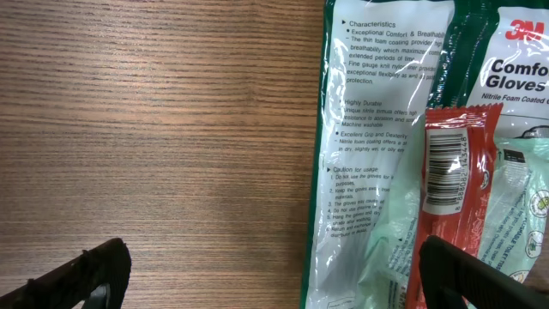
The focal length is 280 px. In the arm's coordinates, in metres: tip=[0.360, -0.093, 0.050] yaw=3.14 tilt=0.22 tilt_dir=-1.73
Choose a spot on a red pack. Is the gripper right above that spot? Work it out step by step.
Red pack: at (460, 146)
Where the gripper would land: (270, 190)
Error right in the picture: about 0.067 m
Error up in the picture: about 0.035 m
Picture right, in the arm's axes = (cos(yaw), sin(yaw)) = (cos(3.14), sin(3.14)) = (-1.000, 0.002)
Picture up, in the arm's axes = (-sin(yaw), cos(yaw)) = (-0.002, -1.000)
Move = error right * picture right + error up * picture up = 0.067 * (-1.000, 0.002) + 0.035 * (-0.002, -1.000) = (-0.067, -0.035) m
New position = tip + move = (0.360, -0.093) + (-0.067, -0.035) = (0.293, -0.128) m
Distance to move = sqrt((-0.067)^2 + (-0.035)^2) = 0.076 m
Lined up (within 0.02 m)? 0.076 >= 0.02, so no
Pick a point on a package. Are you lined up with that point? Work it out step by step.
Package: at (383, 34)
Where the gripper would land: (270, 190)
Error right in the picture: about 0.050 m
Error up in the picture: about 0.078 m
Picture right, in the arm's axes = (cos(yaw), sin(yaw)) = (cos(3.14), sin(3.14)) = (-1.000, 0.002)
Picture up, in the arm's axes = (-sin(yaw), cos(yaw)) = (-0.002, -1.000)
Move = error right * picture right + error up * picture up = 0.050 * (-1.000, 0.002) + 0.078 * (-0.002, -1.000) = (-0.050, -0.078) m
New position = tip + move = (0.360, -0.093) + (-0.050, -0.078) = (0.310, -0.171) m
Distance to move = sqrt((-0.050)^2 + (-0.078)^2) = 0.093 m
Lined up (within 0.02 m)? 0.093 >= 0.02, so no
